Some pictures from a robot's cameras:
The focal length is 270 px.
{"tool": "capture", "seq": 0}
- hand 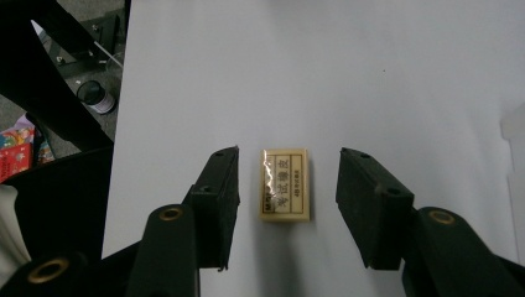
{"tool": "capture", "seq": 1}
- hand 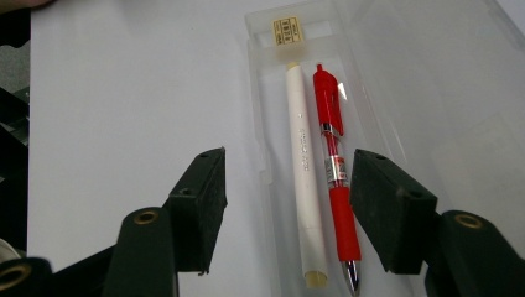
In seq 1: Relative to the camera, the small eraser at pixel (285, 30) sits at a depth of eight inches.
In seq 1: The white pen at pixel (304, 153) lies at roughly six inches from the camera.
